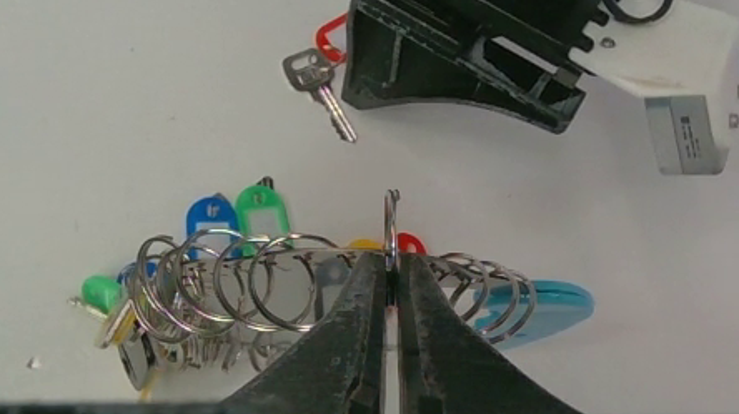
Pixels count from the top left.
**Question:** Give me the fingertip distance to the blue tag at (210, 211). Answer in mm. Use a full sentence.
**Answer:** The gap between the jaw tips and the blue tag at (210, 211) is about 184 millimeters.

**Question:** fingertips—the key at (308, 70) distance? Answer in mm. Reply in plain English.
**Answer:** Straight-line range from the fingertips to the key at (308, 70): 227 millimeters.

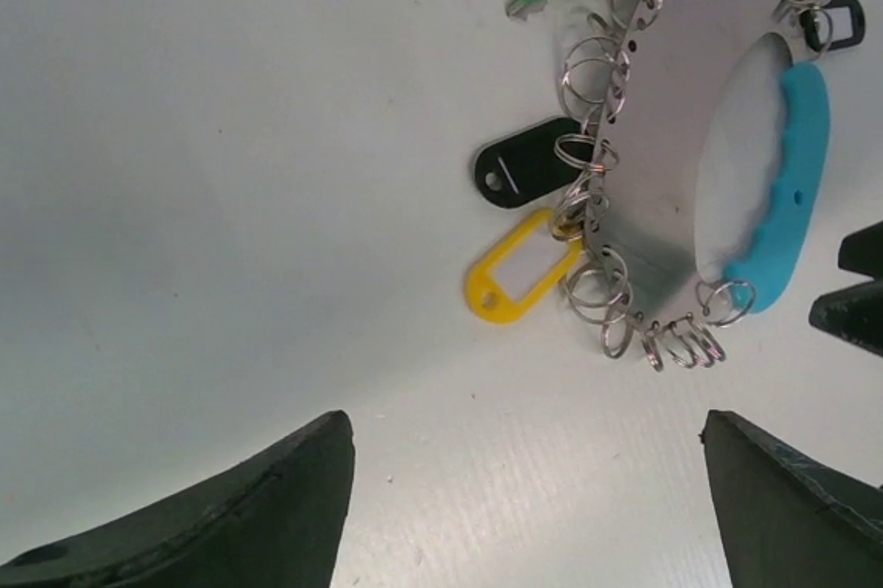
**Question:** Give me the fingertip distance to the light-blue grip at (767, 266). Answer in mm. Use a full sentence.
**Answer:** The gap between the jaw tips and the light-blue grip is about 177 millimeters.

